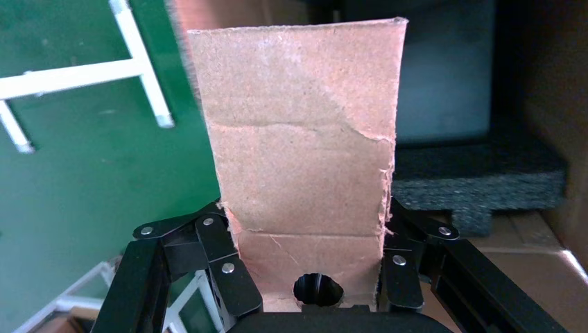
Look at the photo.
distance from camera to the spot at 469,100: 0.363 m.
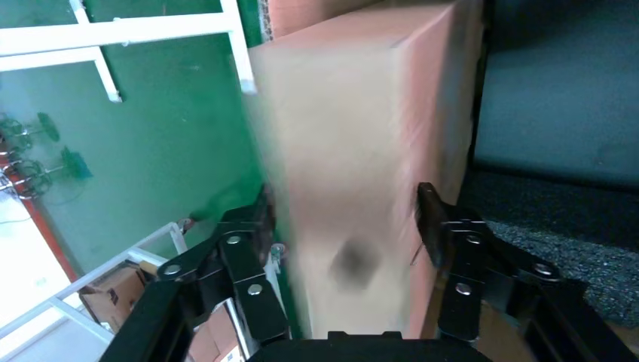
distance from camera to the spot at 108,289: 1.731 m.
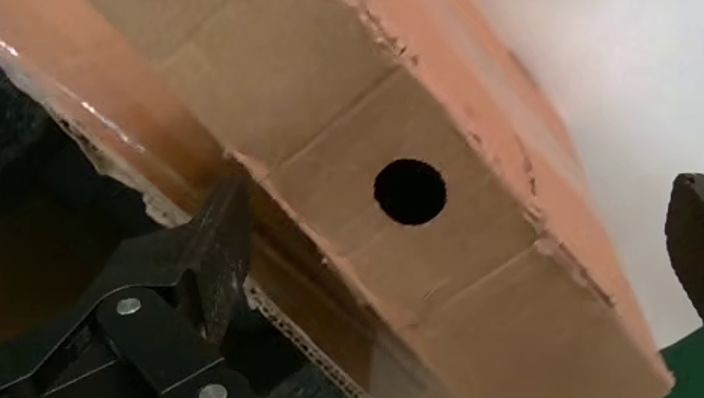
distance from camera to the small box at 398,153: 0.164 m.
